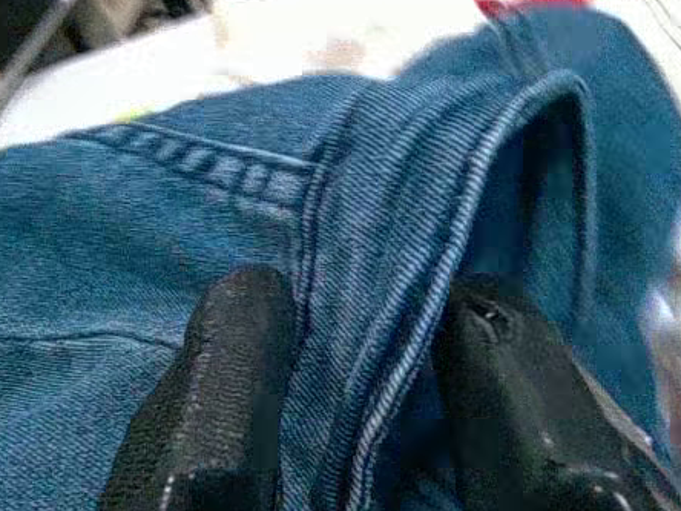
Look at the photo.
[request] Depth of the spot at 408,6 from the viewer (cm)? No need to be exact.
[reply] 44 cm
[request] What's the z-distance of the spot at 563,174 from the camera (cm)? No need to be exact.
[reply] 11 cm
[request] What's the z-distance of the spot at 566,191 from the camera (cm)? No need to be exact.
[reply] 11 cm
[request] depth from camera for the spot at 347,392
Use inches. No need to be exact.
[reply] 3 in
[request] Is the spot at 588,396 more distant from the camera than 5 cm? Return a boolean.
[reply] true
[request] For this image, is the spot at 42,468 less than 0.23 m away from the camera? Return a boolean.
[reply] true
